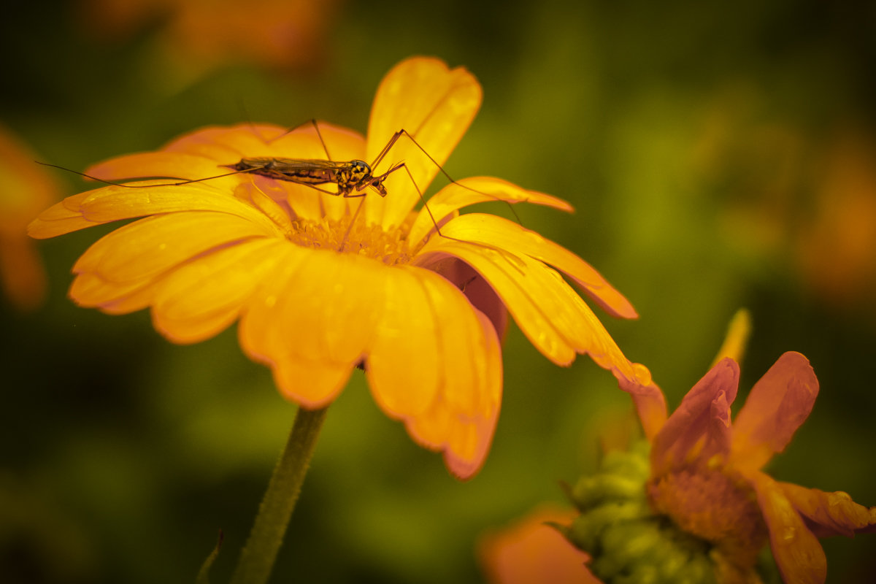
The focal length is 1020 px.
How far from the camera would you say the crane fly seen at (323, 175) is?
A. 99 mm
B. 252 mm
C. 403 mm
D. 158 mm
A
